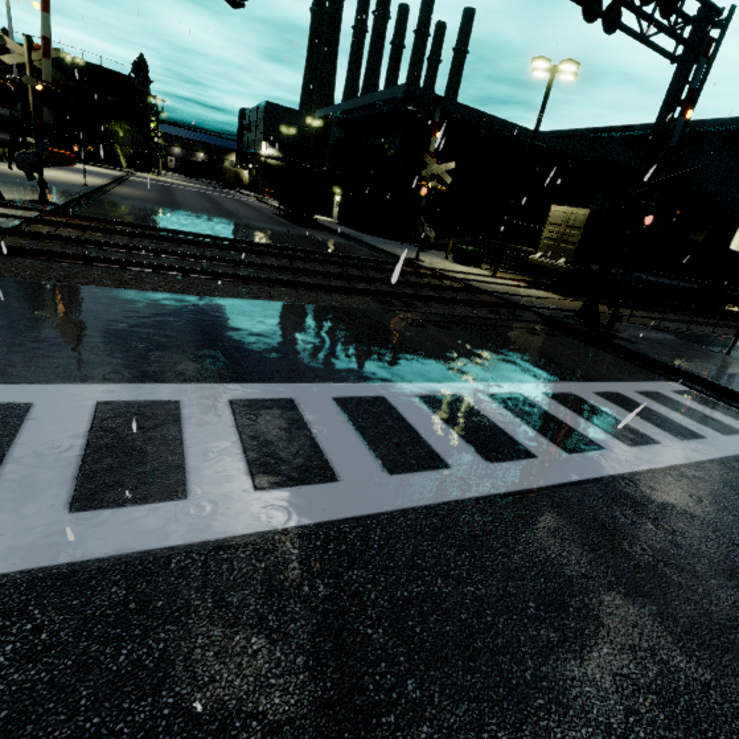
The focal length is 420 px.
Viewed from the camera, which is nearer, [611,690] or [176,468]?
[611,690]

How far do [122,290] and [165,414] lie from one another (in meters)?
5.41

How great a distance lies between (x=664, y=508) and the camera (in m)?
4.87

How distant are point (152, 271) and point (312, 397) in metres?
6.45

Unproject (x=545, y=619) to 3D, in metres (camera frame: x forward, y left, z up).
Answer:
(3.11, -1.34, -1.90)

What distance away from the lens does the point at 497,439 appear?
226 inches

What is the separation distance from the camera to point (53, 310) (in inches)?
283

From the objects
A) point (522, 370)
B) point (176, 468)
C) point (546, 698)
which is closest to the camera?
point (546, 698)

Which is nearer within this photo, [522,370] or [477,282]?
[522,370]

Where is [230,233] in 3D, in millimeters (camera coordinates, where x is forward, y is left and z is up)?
(20991, 6698, 6560)

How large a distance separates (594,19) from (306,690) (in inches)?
613

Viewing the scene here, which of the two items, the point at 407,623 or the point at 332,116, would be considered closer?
the point at 407,623

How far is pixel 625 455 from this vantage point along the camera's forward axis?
6.02m

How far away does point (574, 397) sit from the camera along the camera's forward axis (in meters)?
7.99

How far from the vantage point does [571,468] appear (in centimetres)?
536

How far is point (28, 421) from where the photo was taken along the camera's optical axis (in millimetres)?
4271

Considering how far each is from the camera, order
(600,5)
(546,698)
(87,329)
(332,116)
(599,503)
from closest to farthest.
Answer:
(546,698) < (599,503) < (87,329) < (600,5) < (332,116)

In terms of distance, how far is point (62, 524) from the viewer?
3174 millimetres

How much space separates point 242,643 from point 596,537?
136 inches

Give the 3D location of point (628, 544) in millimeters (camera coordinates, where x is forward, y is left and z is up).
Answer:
(4126, -2615, -1764)

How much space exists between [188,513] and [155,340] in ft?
13.6

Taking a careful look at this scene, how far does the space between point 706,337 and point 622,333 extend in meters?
7.56

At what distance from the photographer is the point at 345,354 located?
25.6ft
